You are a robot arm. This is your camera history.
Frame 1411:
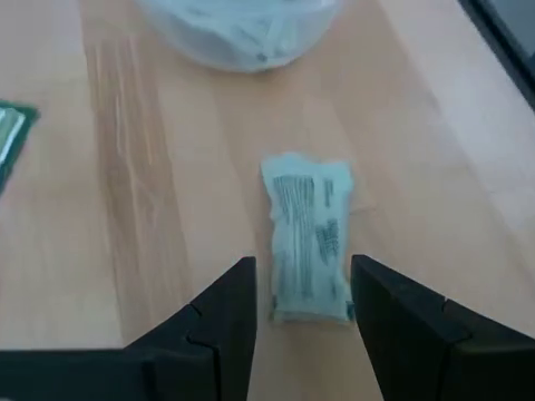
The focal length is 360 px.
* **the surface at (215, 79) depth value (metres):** 0.149
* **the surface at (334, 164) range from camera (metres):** 0.137
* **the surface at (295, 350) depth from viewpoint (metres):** 0.109
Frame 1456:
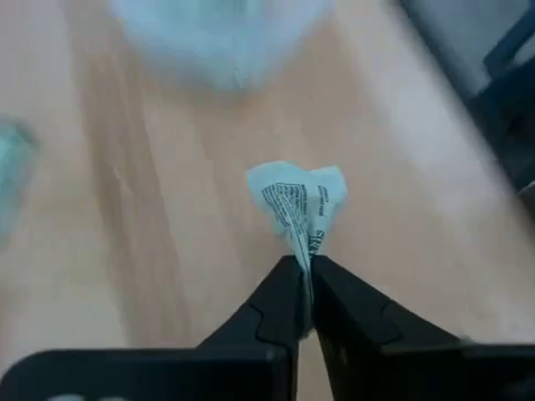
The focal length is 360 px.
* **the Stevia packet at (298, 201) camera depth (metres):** 0.112
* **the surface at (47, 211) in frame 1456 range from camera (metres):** 0.134
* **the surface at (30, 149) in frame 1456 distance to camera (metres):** 0.143
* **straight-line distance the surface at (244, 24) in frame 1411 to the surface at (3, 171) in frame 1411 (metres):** 0.101
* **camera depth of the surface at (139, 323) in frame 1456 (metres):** 0.123
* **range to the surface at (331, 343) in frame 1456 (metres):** 0.084
